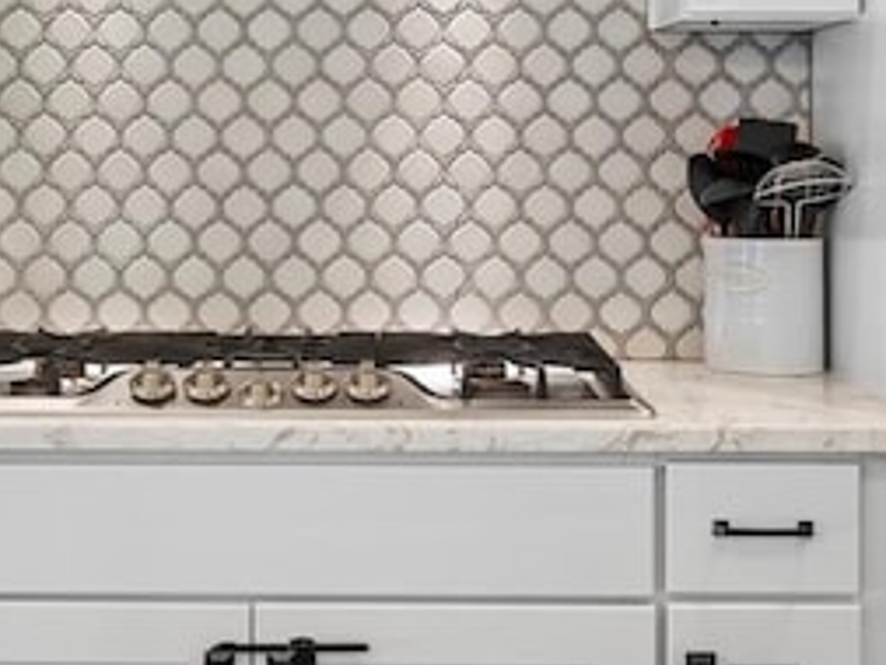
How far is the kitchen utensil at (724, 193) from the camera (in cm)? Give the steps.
Endpoints: (724, 155), (724, 235)
Physical size ≈ 12.0 cm
Apparent size = 235 - 155 = 80 px
Focal length ≈ 1670 px
Distance = focal length * physical size / apparent size = 1670 * 12.0 / 80 = 250.5 cm
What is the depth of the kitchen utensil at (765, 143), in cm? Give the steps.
Endpoints: (732, 137), (807, 145)
Physical size ≈ 11.3 cm
Apparent size = sqrt((807 - 732)^2 + (145 - 137)^2) = 75 px
Distance = focal length * physical size / apparent size = 1670 * 11.3 / 75 = 251.6 cm
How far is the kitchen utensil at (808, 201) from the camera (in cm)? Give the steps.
Endpoints: (752, 194), (848, 194)
Physical size ≈ 13.8 cm
Apparent size = 848 - 752 = 96 px
Distance = focal length * physical size / apparent size = 1670 * 13.8 / 96 = 240.1 cm
